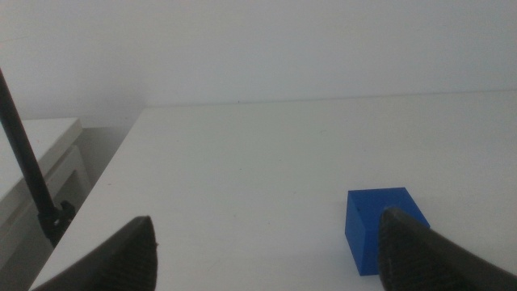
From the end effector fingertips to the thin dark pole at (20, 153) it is 16.7 inches.
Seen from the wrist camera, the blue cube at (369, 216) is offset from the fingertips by 3.3 inches to the right.
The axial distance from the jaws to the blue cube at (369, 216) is 5.8 inches.
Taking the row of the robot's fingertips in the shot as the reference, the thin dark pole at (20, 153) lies above it.
